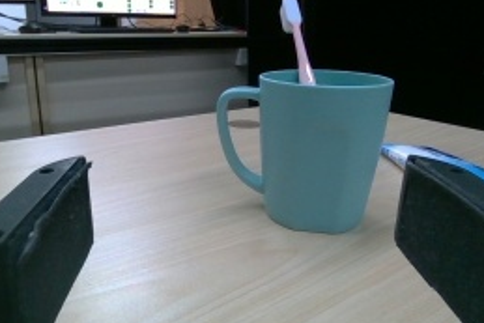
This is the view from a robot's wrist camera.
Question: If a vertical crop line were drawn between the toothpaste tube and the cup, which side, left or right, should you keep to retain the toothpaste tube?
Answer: right

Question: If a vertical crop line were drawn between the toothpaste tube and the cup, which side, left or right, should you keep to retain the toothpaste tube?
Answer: right

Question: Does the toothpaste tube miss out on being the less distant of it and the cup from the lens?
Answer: yes

